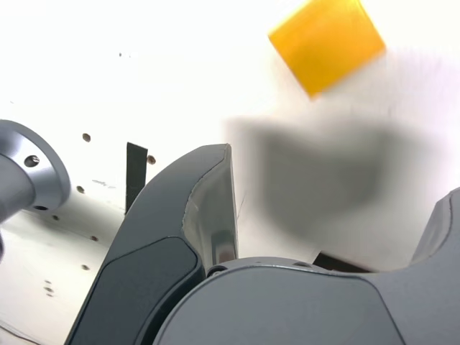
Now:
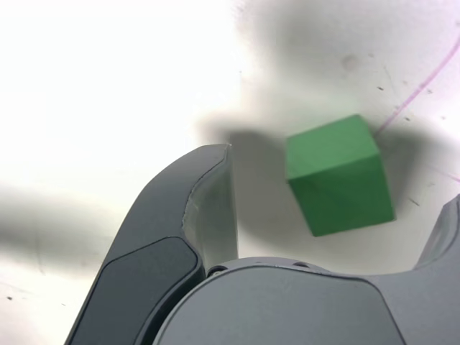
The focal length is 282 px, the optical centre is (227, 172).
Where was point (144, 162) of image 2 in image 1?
[421, 98]
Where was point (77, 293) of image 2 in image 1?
hidden
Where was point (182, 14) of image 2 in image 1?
out of view
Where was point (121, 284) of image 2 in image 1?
on the gripper
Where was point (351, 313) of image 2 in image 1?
on the gripper
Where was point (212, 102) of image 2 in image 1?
out of view
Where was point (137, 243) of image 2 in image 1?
on the gripper
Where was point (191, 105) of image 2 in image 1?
out of view
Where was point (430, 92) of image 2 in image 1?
out of view
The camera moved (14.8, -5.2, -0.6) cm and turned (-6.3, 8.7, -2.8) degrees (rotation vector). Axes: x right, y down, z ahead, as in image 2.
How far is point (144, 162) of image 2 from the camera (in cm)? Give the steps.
Same point in image 1: (421, 98)
Lens distortion: small
Without the rotation = (421, 98) rotated by (6.3, -8.7, 2.8) degrees = (372, 80)
Parallax in x = 372 - 144 = 228 px
Pixels from centre = 372 - 227 = 145 px
Depth = (focal length * move right - pixels from centre * move ahead) / parallax = (282 * 14.8 - 145 * (-0.6)) / 228 = (4173.6 - (-87)) / 228 = 4260.6 / 228 = 18.7 cm
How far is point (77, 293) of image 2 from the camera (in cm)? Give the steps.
Same point in image 1: hidden, so can't triangulate
Estimated depth ≈ 30.9 cm
